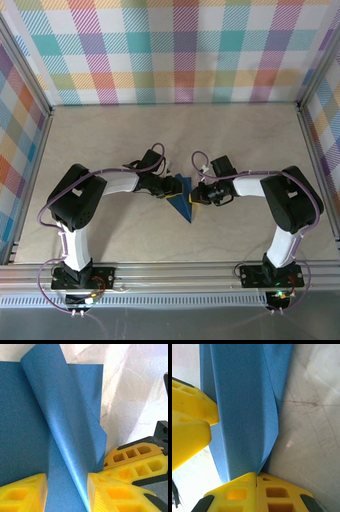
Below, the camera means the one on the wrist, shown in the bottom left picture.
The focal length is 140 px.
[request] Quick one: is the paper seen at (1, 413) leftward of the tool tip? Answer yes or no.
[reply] Yes.
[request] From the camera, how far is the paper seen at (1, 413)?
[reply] Approximately 6.6 cm.
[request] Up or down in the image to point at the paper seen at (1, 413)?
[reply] Up.
